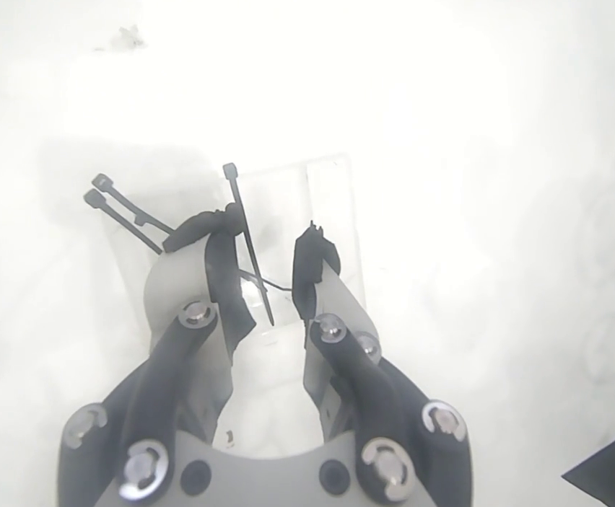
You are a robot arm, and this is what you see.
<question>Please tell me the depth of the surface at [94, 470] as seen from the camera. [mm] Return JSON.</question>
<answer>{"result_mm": 58}</answer>
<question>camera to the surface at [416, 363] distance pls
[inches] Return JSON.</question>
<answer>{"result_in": 9}</answer>
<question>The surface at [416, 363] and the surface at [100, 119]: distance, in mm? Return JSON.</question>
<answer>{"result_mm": 228}</answer>
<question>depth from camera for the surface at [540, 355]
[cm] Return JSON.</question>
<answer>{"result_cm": 27}</answer>
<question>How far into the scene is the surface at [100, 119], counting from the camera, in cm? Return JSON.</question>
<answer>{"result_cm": 13}</answer>
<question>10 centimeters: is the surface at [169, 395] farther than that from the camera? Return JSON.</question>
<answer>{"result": false}</answer>
